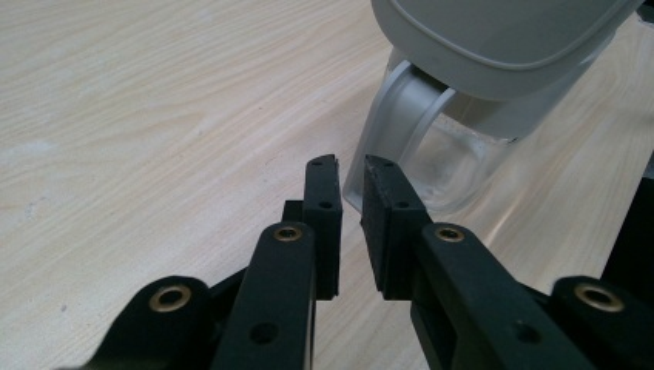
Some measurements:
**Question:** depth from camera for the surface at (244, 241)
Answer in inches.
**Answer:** Somewhere near 6.8 inches.

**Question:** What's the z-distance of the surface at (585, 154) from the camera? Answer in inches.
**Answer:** The depth is 9.6 inches.

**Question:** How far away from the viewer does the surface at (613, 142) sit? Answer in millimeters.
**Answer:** The camera is 256 millimeters from the surface at (613, 142).

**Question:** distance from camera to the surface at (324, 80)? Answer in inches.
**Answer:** It's about 10.1 inches away.

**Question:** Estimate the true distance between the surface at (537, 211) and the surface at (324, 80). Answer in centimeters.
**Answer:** About 17.2 centimeters.

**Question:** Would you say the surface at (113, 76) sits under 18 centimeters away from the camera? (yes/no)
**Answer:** No.

